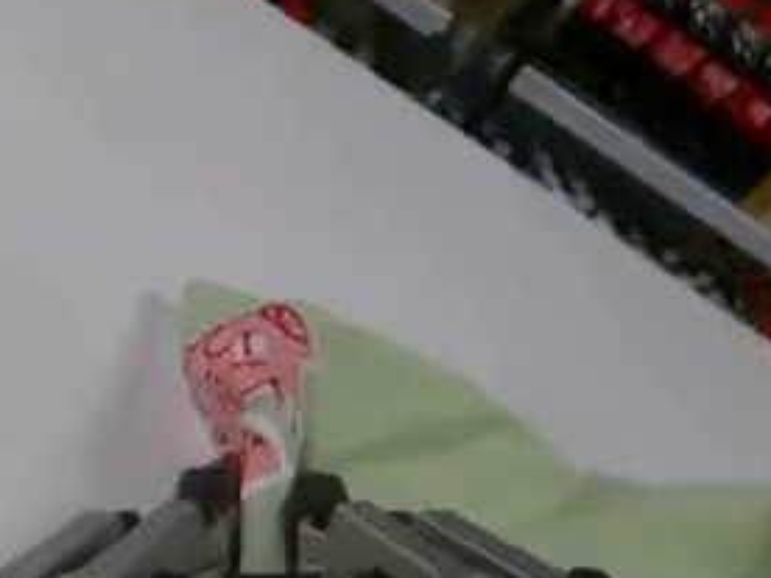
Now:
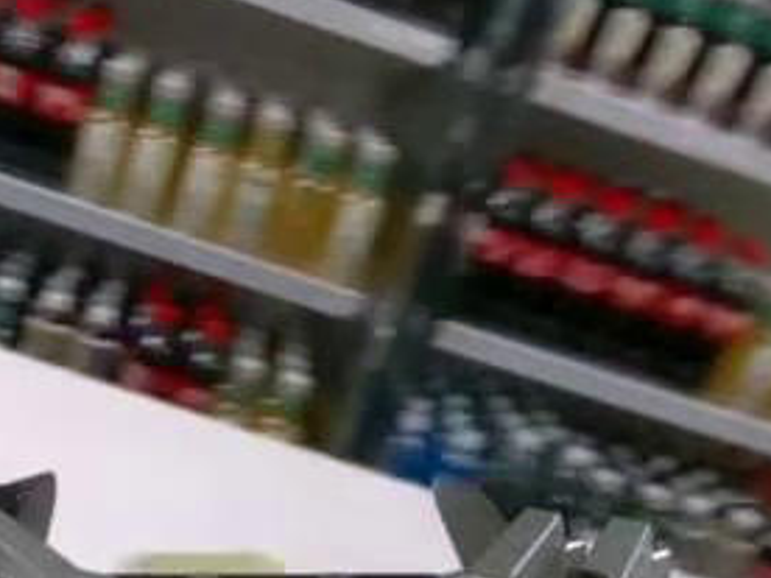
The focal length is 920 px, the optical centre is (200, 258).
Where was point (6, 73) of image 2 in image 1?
out of view
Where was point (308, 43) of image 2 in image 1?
out of view
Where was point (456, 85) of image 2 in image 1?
out of view
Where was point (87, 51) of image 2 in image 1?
out of view
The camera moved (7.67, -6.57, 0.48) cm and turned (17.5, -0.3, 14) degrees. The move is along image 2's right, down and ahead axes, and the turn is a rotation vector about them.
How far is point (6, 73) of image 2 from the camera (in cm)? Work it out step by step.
Match in image 1: out of view, so can't triangulate
Depth by eye ~ 120.4 cm
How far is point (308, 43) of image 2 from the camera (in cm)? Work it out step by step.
Match in image 1: out of view, so can't triangulate
Depth by eye ~ 146.6 cm
